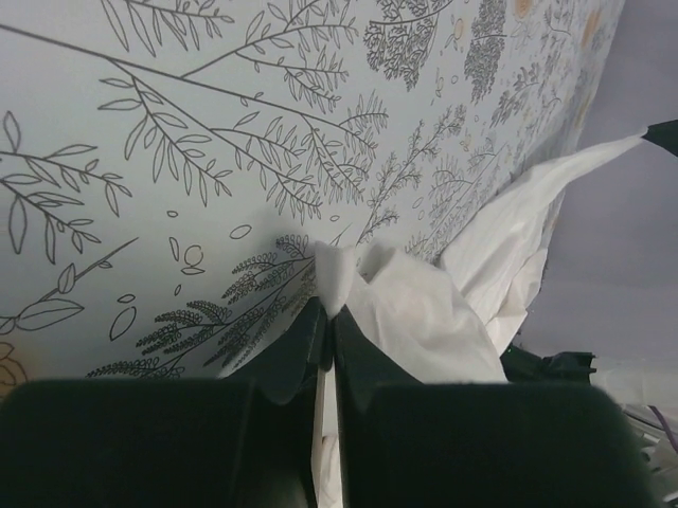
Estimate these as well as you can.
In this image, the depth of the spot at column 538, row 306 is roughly 97.3 centimetres.
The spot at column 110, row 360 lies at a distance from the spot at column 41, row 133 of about 5.4 centimetres.
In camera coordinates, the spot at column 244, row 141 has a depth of 11.0 centimetres.
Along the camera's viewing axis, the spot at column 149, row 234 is 9.7 centimetres out.
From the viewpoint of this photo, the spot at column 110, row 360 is 9.9 centimetres away.
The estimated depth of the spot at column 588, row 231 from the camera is 81.2 centimetres.
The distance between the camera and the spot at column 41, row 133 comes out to 7.2 centimetres.
